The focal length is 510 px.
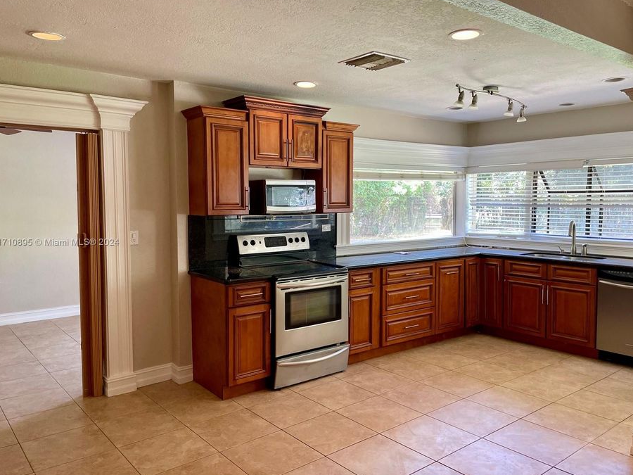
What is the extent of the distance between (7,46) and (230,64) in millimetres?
1283

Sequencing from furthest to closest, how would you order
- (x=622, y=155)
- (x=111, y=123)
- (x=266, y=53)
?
(x=622, y=155)
(x=111, y=123)
(x=266, y=53)

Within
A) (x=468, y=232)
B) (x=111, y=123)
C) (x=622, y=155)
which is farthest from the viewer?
(x=468, y=232)

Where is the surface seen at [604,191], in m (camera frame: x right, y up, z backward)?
(2.81, 0.45, -4.97)

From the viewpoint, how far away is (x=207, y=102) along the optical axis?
4.03m

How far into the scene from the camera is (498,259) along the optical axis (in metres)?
5.17

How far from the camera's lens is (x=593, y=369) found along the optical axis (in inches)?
168

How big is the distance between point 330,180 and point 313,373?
1634 millimetres

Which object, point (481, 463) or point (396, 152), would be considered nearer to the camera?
point (481, 463)

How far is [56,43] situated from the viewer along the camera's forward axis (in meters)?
2.92

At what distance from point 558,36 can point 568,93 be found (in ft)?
7.71

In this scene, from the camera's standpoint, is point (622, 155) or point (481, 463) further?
point (622, 155)

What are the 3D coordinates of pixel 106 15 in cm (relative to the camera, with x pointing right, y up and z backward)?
(-100, 106, -246)

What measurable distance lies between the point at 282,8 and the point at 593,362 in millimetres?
3926

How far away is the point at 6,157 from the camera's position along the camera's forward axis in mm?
5786

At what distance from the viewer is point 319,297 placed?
4.00 meters

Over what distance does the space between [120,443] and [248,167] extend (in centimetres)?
210

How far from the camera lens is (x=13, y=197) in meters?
5.86

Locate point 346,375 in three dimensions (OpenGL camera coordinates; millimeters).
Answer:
(243, -1121, -4139)

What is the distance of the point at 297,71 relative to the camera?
11.6 ft

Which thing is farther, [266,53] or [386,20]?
[266,53]

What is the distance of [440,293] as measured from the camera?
5.01 m

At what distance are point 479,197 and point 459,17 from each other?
12.6 feet
